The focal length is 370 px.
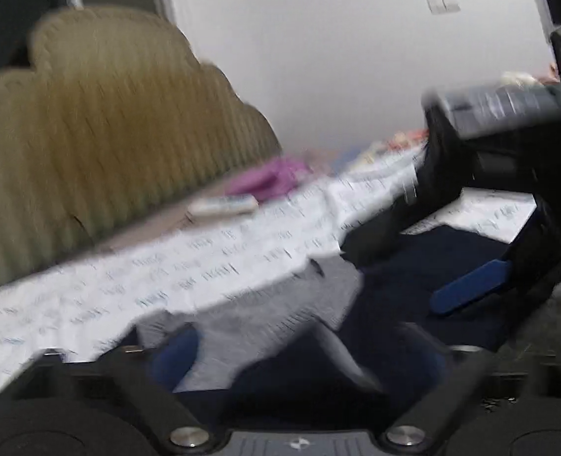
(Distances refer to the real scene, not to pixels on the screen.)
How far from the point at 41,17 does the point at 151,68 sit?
48.4cm

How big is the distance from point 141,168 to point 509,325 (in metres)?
1.20

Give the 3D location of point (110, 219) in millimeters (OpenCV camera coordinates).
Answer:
(-518, -27, 1042)

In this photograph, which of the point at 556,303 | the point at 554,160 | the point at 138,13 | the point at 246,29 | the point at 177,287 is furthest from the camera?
the point at 246,29

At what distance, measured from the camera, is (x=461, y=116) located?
122 millimetres

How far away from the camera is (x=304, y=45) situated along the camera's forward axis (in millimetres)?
1967

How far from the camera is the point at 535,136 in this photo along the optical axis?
0.379 ft

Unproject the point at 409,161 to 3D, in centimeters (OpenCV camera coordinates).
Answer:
(24.1, -12.7, 66.0)

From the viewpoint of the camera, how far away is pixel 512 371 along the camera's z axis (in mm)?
77

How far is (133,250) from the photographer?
0.53m

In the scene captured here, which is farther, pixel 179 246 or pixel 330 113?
pixel 330 113

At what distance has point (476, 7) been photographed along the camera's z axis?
1534 mm

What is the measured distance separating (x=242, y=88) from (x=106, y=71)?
94.5cm

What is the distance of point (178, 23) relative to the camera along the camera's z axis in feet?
4.76

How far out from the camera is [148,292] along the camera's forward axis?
0.36 m

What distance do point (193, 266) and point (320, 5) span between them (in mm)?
1991

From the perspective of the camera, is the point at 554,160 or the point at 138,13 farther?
the point at 138,13

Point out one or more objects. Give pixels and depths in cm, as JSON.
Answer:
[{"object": "purple cloth", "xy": [269, 178], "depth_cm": 93.8}, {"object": "white remote", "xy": [224, 206], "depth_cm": 85.4}]
